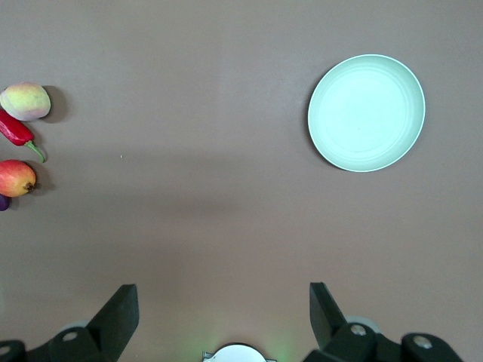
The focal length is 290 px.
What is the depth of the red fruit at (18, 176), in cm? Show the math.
Actual size ≈ 7.5 cm
Opposite edges: (18, 161), (18, 195)
Size in pixels = 195 − 161 = 34 px
Distance from the camera = focal length × actual size ÷ size in pixels = 290 × 7.5 ÷ 34 = 64.0 cm
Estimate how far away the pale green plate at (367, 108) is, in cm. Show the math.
Actual size ≈ 22.8 cm
Opposite edges: (366, 54), (366, 171)
Size in pixels = 171 − 54 = 117 px
Distance from the camera = focal length × actual size ÷ size in pixels = 290 × 22.8 ÷ 117 = 56.5 cm
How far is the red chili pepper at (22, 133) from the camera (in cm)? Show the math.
Actual size ≈ 4.0 cm
Opposite edges: (14, 143), (27, 129)
Size in pixels = √((27 − 14)² + (143 − 129)²) = 19 px
Distance from the camera = focal length × actual size ÷ size in pixels = 290 × 4.0 ÷ 19 = 61.1 cm
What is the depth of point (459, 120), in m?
0.580
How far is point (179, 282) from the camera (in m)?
0.698
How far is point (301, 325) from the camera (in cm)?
70.4
